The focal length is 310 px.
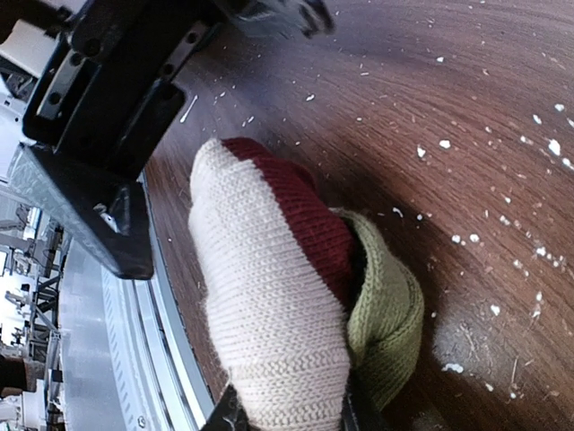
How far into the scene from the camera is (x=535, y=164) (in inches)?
2.91

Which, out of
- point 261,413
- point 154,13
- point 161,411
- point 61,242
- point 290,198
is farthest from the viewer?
point 61,242

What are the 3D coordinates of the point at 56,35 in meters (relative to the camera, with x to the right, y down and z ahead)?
(-0.096, -0.072, 0.084)

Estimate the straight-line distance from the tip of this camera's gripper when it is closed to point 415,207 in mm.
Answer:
71

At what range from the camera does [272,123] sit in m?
0.173

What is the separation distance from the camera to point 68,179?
0.314ft

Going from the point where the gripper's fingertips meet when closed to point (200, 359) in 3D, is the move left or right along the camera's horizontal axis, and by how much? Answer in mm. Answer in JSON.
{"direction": "left", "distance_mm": 54}

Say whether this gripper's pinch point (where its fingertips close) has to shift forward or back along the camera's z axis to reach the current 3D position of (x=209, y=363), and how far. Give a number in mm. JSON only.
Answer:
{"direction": "forward", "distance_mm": 57}

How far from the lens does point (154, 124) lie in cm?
13.4

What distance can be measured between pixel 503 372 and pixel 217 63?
1.029 feet

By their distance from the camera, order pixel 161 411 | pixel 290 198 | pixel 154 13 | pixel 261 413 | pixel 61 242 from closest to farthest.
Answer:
pixel 261 413, pixel 290 198, pixel 154 13, pixel 161 411, pixel 61 242

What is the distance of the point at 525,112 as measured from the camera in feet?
0.259

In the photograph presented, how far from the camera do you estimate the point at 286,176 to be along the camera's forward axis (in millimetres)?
85

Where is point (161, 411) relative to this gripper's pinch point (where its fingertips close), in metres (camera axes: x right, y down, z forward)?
(-0.091, 0.082, 0.074)

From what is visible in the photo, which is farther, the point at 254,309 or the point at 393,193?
the point at 393,193

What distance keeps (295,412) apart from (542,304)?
7.2 cm

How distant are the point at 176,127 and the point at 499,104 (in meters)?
0.282

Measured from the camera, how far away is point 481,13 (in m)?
0.097

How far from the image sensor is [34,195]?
0.273ft

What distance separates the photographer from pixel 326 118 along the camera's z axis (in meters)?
0.143

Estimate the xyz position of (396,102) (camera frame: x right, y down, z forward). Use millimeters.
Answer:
(45, -46, 118)

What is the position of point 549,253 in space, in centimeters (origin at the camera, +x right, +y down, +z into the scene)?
(7.4, 1.2, 6.5)

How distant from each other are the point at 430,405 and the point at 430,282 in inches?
1.59

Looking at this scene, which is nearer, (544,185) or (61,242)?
(544,185)

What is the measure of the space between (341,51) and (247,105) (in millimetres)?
76

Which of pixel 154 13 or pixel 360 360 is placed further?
pixel 154 13

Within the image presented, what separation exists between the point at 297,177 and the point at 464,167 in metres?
0.057
